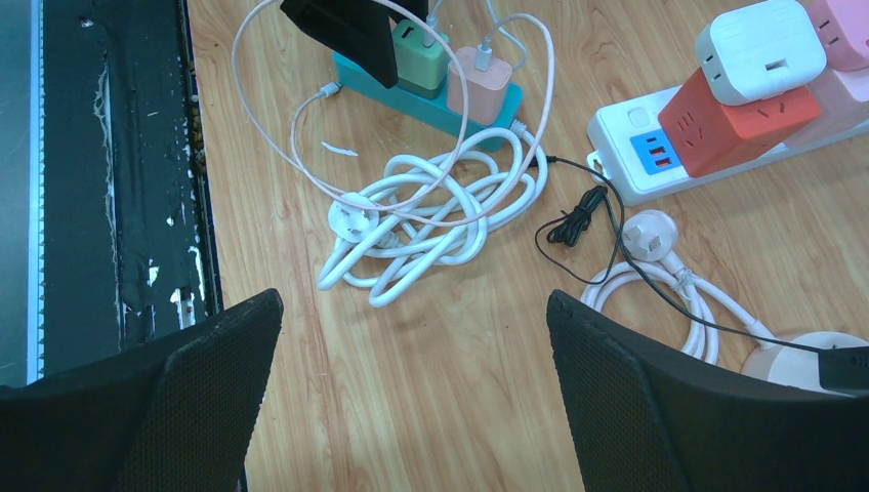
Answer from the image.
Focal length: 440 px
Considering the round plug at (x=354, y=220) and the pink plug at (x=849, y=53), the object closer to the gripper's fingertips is the round plug.
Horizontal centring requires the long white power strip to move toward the left.
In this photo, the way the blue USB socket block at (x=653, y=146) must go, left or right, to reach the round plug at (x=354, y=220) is left.
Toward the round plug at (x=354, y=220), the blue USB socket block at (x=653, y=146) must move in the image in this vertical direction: down.
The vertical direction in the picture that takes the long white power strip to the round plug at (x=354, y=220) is down.
